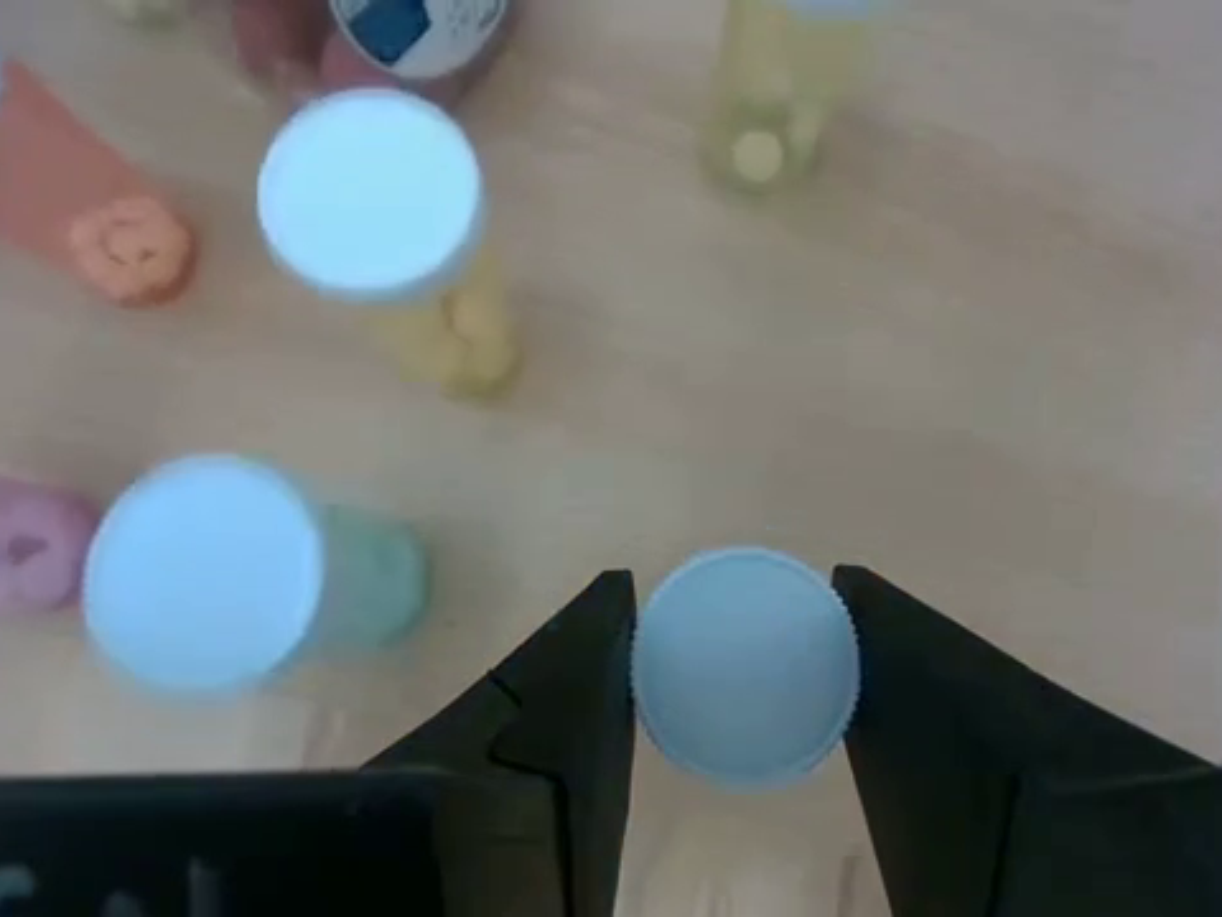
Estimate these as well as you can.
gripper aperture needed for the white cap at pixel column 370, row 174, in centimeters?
approximately 2.5 centimeters
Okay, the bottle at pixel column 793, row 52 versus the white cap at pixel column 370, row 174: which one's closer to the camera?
the white cap
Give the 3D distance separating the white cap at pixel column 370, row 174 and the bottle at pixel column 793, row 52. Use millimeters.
approximately 101 millimeters
